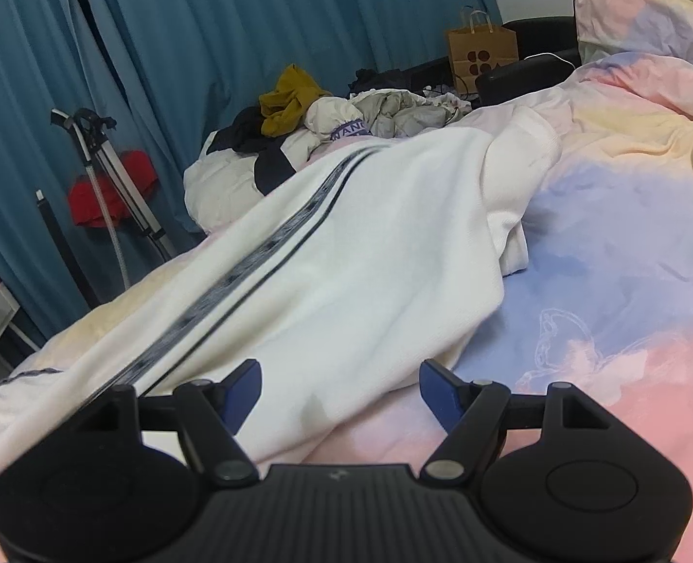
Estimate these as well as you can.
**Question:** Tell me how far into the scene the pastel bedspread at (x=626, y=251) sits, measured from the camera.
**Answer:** 25.0 centimeters

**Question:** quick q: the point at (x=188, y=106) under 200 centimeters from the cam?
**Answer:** Yep

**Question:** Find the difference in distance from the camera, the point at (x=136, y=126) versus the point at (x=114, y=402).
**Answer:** 115.3 centimeters

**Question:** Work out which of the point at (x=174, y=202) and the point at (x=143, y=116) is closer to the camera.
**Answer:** The point at (x=143, y=116)

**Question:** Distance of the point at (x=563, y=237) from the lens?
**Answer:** 29.2 centimeters

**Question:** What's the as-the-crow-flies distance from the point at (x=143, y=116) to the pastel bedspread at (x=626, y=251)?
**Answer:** 159.8 centimeters

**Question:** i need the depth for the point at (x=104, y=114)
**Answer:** 114.7 centimeters

